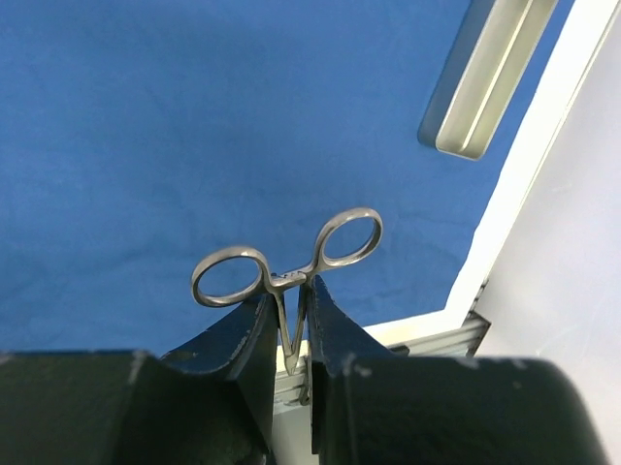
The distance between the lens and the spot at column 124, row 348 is 36.8 centimeters.
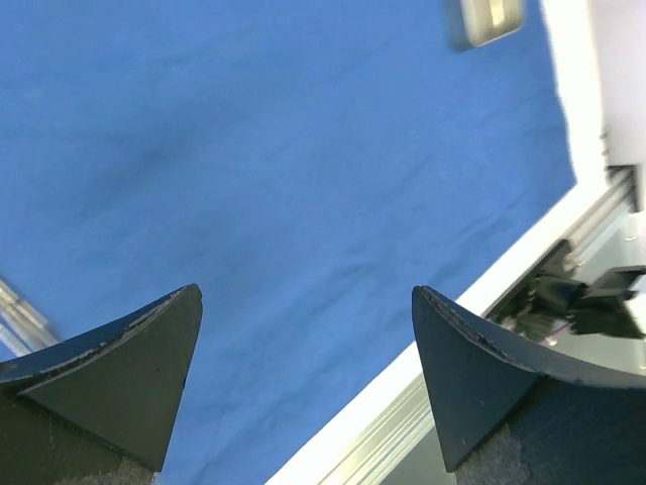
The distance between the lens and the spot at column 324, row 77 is 35.4 centimeters.
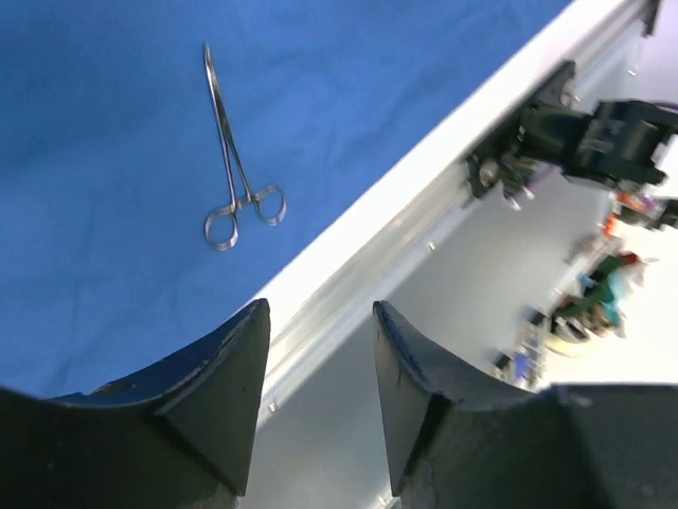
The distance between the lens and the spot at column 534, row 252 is 68.4 centimeters.
